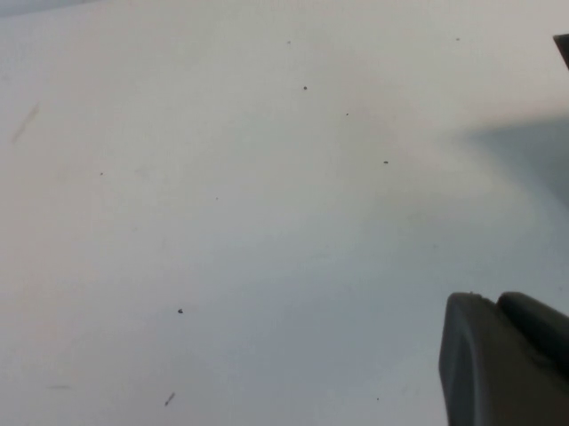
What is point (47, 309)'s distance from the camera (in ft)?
0.965

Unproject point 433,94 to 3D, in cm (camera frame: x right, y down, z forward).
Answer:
(11.3, -9.8, 40.5)

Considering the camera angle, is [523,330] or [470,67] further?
[470,67]

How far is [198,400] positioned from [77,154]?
22.8cm

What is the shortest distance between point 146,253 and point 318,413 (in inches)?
5.56

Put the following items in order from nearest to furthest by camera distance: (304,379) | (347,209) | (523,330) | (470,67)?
(523,330)
(304,379)
(347,209)
(470,67)

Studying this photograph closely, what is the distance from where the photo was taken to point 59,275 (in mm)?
311

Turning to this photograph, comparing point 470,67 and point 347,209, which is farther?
point 470,67

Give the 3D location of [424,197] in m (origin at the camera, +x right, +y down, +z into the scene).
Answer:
(0.086, -0.017, 0.325)

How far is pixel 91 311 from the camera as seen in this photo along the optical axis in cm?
28.9

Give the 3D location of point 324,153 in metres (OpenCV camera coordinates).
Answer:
(0.030, -0.049, 0.367)

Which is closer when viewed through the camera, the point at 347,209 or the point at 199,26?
the point at 347,209

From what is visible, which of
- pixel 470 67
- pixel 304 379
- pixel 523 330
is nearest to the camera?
pixel 523 330

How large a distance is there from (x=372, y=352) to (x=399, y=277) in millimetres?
48

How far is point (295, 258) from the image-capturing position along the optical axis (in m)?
0.300

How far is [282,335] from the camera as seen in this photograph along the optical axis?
0.265 meters

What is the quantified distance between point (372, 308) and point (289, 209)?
3.50 inches

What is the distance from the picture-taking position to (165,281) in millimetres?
299

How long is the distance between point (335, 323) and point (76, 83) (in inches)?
13.38

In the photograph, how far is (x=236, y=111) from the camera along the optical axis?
1.369ft

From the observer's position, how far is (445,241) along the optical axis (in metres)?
0.297

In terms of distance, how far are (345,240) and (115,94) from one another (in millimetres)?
258

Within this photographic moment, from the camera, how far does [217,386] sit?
9.83 inches
